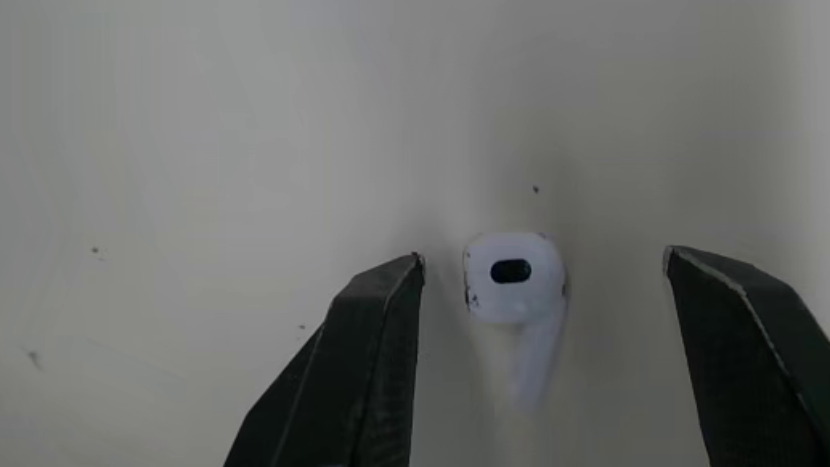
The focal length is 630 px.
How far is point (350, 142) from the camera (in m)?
0.11
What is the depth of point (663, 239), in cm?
11.0
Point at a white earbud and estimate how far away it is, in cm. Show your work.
Position in the image: (514, 270)
Opposite edges: (482, 320), (564, 320)
Size in the image = 564 - 482 = 82 px
True size ~ 1.5 cm
Distance = focal length * true size / size in the image = 630 * 1.5 / 82 = 11.5 cm
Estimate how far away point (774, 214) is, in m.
0.11
